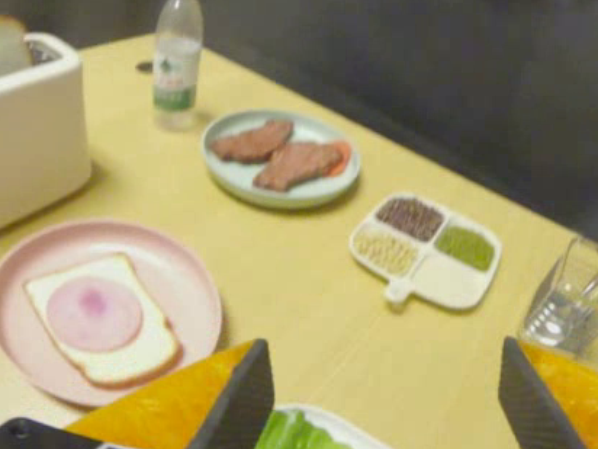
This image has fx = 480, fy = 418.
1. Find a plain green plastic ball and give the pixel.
I can't spot any plain green plastic ball.
2. Find a plate. Give the pixel, then the depth in cm.
column 182, row 273, 45cm
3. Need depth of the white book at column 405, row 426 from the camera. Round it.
I can't see the white book here.
4. Am I right that the point at column 79, row 66 is closer to the camera than the point at column 182, row 61, or not?
Yes
5. Where along the depth axis is the bread at column 102, row 320, counting from the camera? Round it.
37cm
6. At which pixel can you see the tabletop, and how far away, in cm?
column 334, row 332, 44cm
7. If I'm looking through this camera, how far away is the point at column 447, row 320? Round it.
46cm
